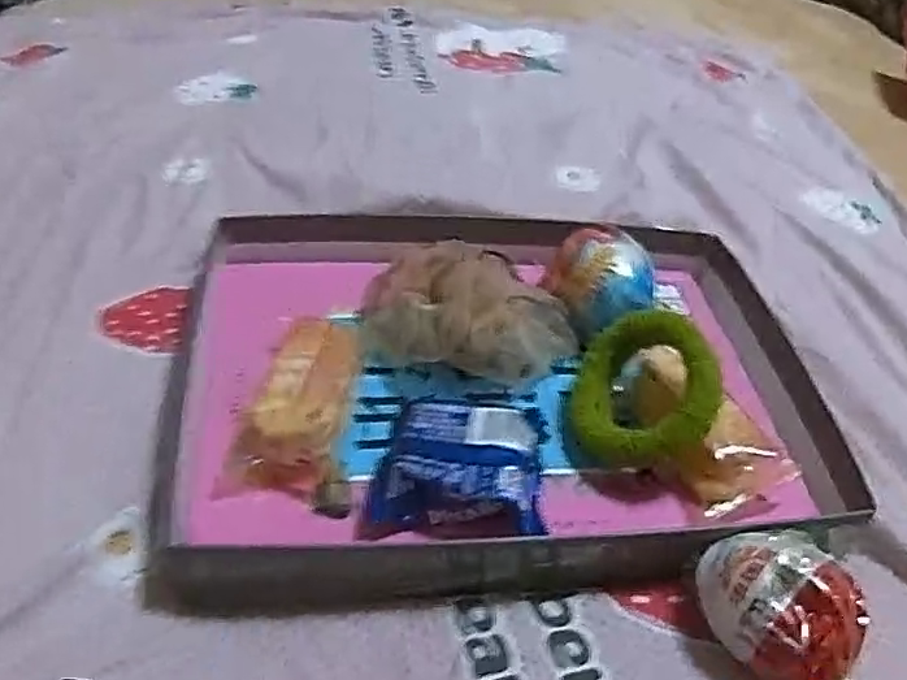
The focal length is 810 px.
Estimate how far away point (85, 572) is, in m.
0.296
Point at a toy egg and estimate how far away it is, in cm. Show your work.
Pixel: (602, 271)
Endpoints: (558, 298), (646, 251)
Apparent size = √((646 - 558)² + (298 - 251)²) = 100 px
Real size ≈ 5.4 cm
Depth = focal length · real size / apparent size = 810 · 5.4 / 100 = 43.7 cm
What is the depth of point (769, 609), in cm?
27.9
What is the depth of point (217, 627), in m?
0.295
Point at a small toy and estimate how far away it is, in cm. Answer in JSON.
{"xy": [782, 606], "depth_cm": 27.7}
